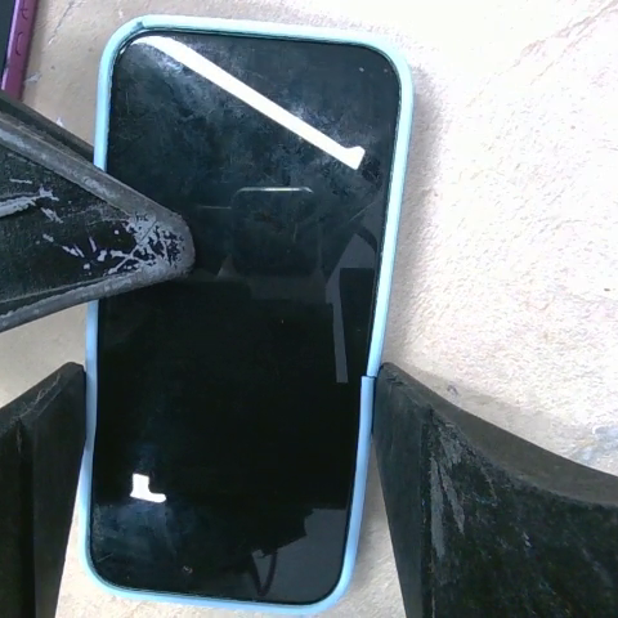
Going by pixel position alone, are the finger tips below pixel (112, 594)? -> No.
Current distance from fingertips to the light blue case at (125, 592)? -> 0.07m, roughly.
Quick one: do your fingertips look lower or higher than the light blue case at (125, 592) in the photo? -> In the photo, the fingertips appear higher than the light blue case at (125, 592).
